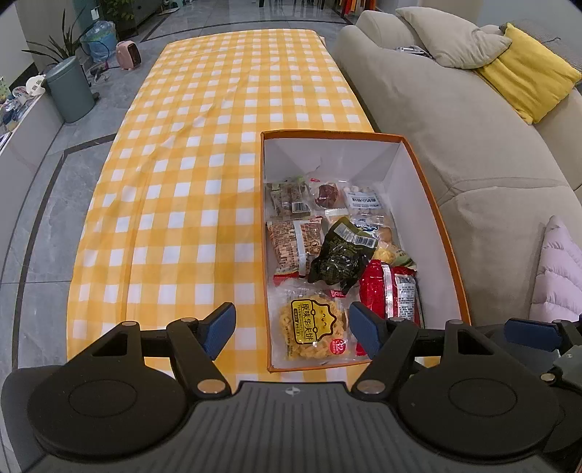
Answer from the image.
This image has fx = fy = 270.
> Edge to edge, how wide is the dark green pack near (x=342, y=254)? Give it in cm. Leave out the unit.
6.0
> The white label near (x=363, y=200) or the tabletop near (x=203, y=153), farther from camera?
tabletop
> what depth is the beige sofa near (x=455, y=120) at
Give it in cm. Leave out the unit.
58.9
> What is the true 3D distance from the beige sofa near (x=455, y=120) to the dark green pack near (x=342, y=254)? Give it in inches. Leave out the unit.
22.9
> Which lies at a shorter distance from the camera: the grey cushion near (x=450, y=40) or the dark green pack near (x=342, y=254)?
dark green pack
